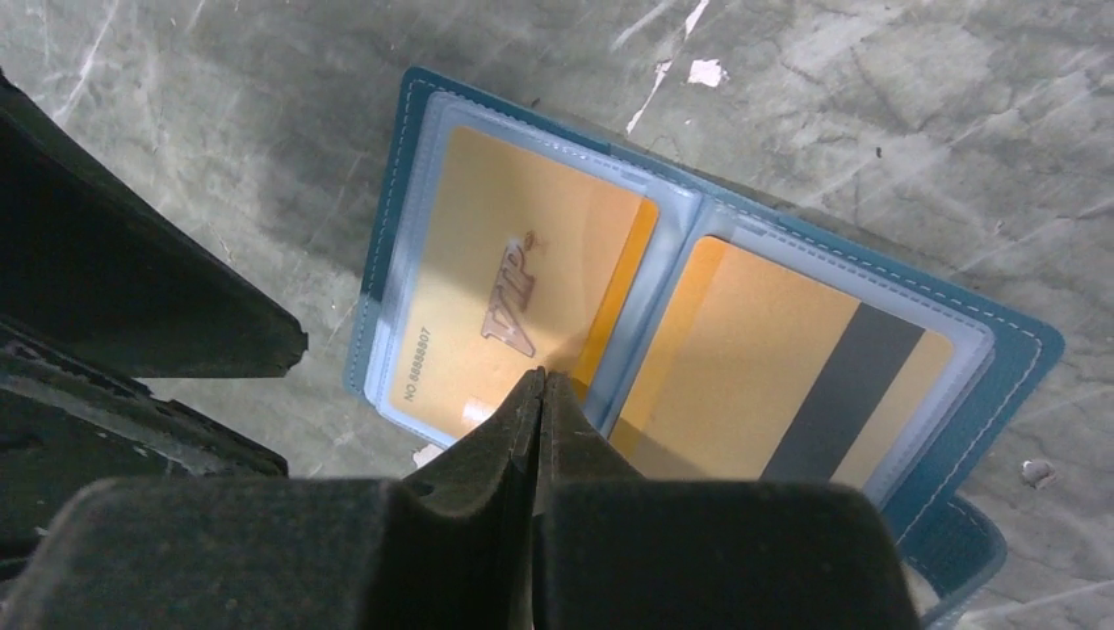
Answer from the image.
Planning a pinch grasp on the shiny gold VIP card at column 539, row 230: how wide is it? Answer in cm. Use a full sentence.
The breadth of the shiny gold VIP card at column 539, row 230 is about 5.3 cm.
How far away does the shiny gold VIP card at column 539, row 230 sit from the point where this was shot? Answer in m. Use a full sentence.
In camera coordinates, the shiny gold VIP card at column 539, row 230 has a depth of 0.139 m.
